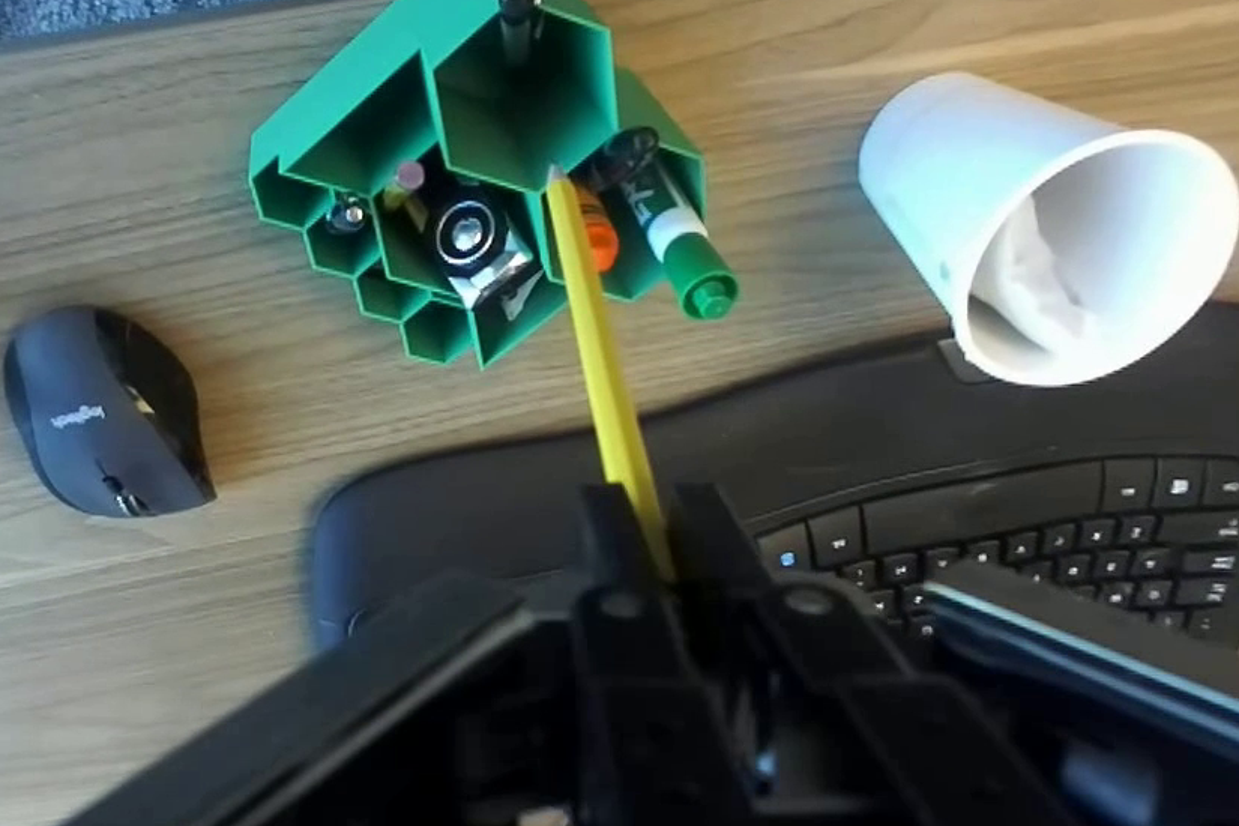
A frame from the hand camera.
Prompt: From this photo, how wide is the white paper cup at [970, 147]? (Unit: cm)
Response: Roughly 8.5 centimeters

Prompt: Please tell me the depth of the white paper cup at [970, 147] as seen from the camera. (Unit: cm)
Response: Roughly 36.5 centimeters

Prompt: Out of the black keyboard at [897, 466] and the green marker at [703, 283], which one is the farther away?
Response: The black keyboard

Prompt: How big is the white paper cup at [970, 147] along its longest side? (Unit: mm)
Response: Roughly 120 millimeters

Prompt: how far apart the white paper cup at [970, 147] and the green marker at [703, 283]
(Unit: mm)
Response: Roughly 116 millimeters

